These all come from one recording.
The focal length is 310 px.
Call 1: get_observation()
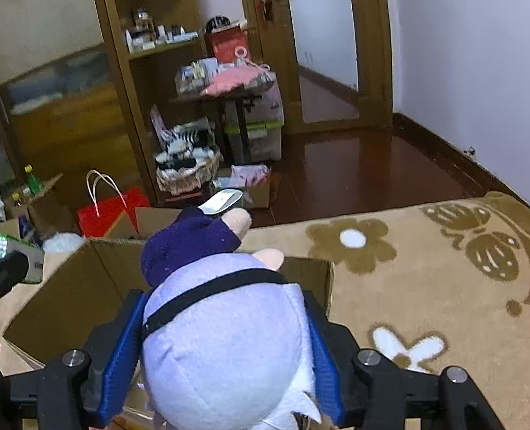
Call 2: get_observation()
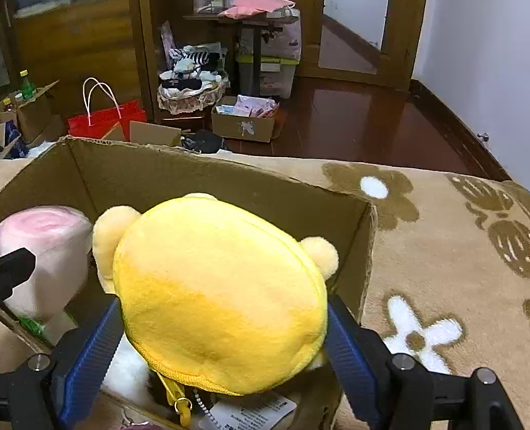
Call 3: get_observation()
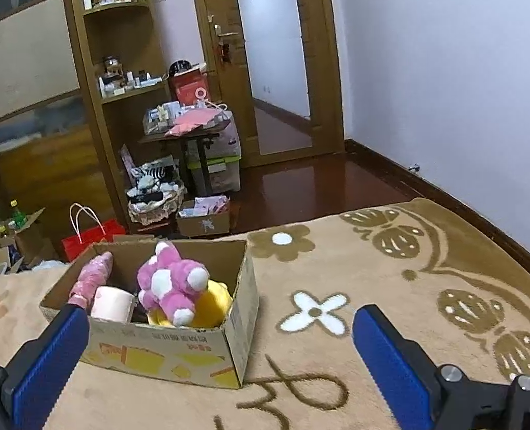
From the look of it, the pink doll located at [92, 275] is 0.36m from the camera.
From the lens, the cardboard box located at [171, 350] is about 0.29m away.
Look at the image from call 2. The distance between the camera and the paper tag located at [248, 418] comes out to 0.16m.
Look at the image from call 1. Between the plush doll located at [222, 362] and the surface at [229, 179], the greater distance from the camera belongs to the surface at [229, 179].
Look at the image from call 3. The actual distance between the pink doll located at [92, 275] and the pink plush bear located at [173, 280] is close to 0.16m.
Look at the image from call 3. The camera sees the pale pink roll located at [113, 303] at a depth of 0.34m.
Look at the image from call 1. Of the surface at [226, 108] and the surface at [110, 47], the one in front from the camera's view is the surface at [110, 47].
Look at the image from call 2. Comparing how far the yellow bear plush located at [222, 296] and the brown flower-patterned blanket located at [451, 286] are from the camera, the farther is the brown flower-patterned blanket.
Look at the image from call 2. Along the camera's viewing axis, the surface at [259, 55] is 1.11m out.
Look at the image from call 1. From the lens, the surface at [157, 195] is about 1.29m away.
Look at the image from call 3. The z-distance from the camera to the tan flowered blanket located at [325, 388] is 0.30m.
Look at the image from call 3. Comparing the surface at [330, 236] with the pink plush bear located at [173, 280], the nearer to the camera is the pink plush bear located at [173, 280].
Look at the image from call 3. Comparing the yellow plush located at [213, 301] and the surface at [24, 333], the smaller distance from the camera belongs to the yellow plush located at [213, 301].
